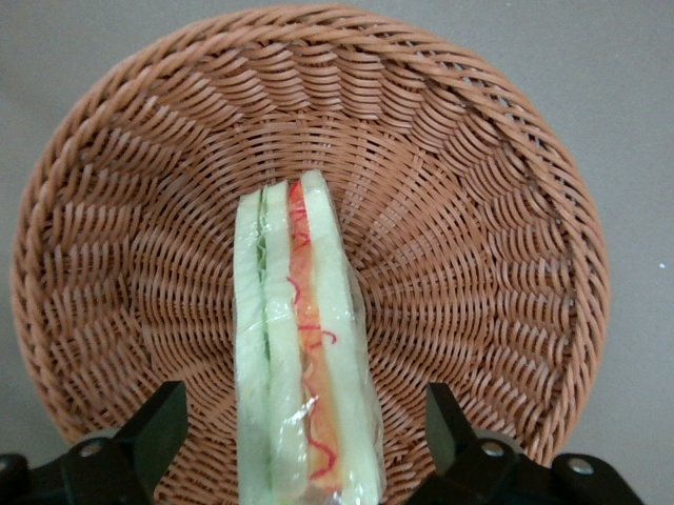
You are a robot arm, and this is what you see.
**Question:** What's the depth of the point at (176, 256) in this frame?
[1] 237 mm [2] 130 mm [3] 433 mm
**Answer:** [1]

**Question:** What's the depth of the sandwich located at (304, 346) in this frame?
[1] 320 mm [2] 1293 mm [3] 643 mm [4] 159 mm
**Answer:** [4]

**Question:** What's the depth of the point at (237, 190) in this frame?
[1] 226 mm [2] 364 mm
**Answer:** [1]

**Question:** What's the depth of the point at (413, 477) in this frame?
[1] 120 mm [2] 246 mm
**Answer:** [2]

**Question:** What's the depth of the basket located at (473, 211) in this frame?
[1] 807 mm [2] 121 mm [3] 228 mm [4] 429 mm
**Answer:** [3]

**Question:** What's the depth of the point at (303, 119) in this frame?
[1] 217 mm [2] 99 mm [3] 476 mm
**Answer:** [1]

